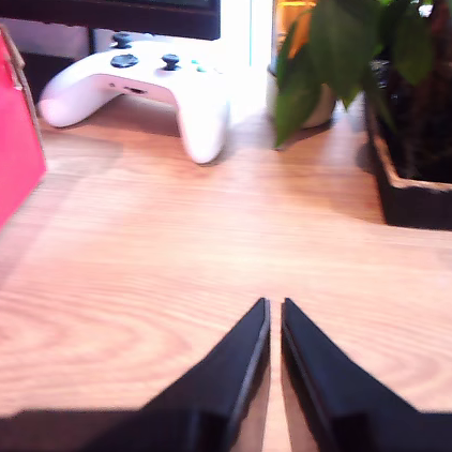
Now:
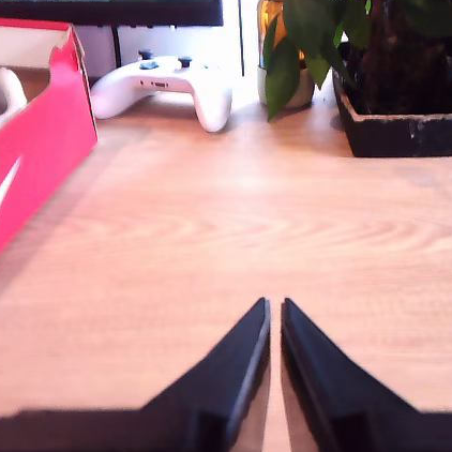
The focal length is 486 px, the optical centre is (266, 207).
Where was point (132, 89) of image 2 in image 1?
[99, 91]
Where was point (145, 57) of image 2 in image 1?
[120, 44]
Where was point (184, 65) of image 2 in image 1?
[169, 67]
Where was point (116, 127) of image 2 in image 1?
[76, 142]
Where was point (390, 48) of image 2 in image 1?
[449, 76]
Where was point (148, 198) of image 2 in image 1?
[104, 280]
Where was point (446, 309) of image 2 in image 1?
out of view
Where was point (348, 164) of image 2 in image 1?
[377, 237]
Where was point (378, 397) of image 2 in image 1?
on the gripper
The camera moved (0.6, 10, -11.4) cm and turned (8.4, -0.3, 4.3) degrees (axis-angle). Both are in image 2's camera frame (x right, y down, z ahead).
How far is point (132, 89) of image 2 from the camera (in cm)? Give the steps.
Match in image 1: (99, 91)
Lens distortion: small
Without the rotation = (99, 91) rotated by (-8.4, 0.3, -4.3) degrees = (100, 177)
Shift in y = 177 − 89 = 88 px
Pixels from centre = 177 − 207 = -30 px
Depth = (focal length × move down − pixels from centre × move ahead) ÷ shift = (486 × 10 − (-30) × (-11.4)) ÷ 88 = (4860 − 342) ÷ 88 = 4518 ÷ 88 = 51.3 cm
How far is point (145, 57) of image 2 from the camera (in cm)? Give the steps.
Match in image 1: (120, 44)
Lens distortion: small
Without the rotation = (120, 44) rotated by (-8.4, 0.3, -4.3) degrees = (119, 131)
Shift in y = 131 − 57 = 74 px
Pixels from centre = 131 − 207 = -76 px
Depth = (focal length × move down − pixels from centre × move ahead) ÷ shift = (486 × 10 − (-76) × (-11.4)) ÷ 74 = (4860 − 866.4) ÷ 74 = 3993.6 ÷ 74 = 54.0 cm
